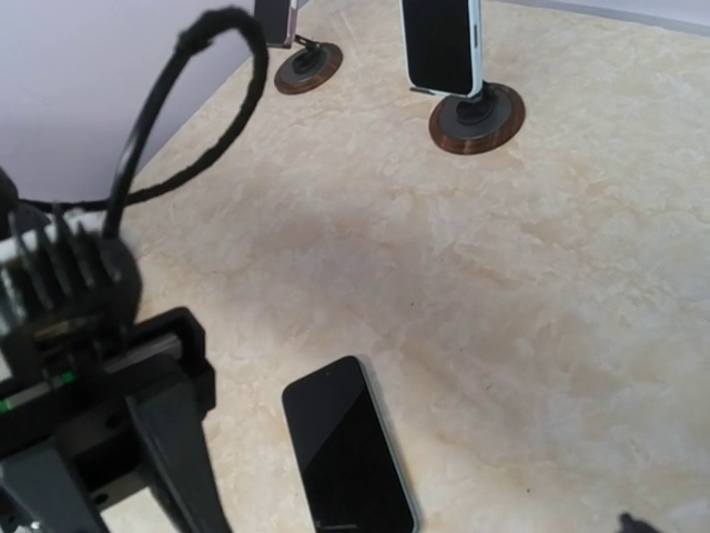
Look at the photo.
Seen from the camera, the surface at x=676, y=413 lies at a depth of 32 cm.
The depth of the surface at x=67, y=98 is 65 cm.
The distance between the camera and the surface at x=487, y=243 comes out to 45 cm.
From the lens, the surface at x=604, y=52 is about 51 cm away.
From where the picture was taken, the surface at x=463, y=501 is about 35 cm away.
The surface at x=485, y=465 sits 36 cm from the camera.
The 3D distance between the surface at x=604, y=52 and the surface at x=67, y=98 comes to 62 cm.
